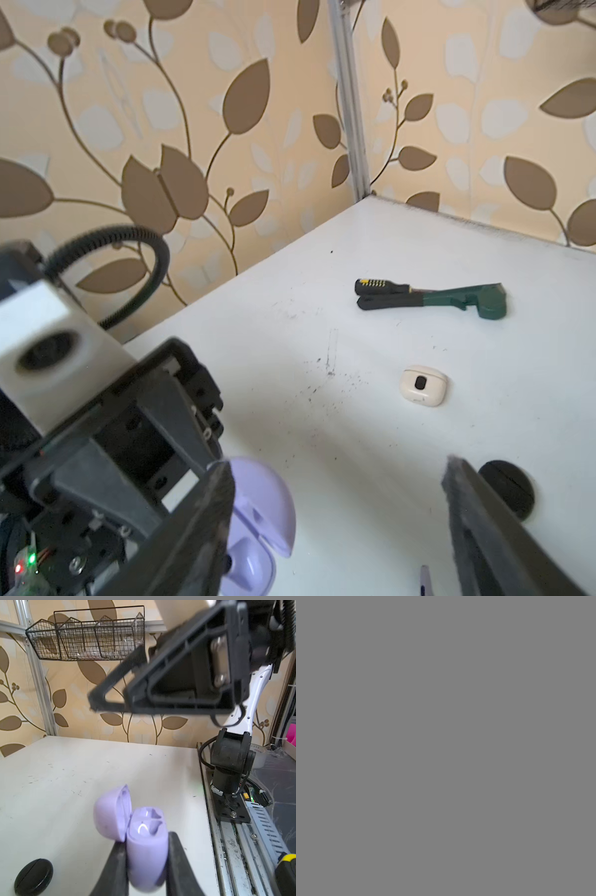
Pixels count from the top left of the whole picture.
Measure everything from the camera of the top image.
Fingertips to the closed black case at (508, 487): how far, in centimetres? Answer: 28.7 cm
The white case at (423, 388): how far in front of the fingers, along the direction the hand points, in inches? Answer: 9.4 in
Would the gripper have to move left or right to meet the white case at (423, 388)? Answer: right
